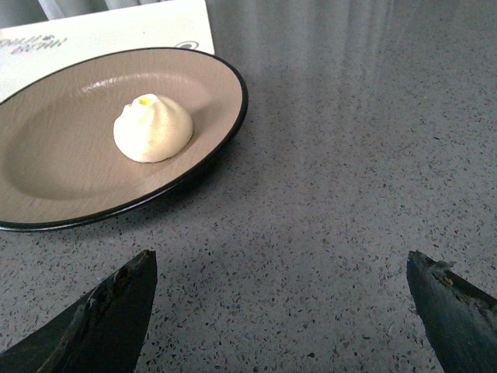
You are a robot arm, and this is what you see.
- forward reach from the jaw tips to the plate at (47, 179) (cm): 12.9
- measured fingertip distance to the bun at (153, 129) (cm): 14.9
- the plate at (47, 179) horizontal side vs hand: left
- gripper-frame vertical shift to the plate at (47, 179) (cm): 3.9 down
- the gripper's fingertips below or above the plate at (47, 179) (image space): below
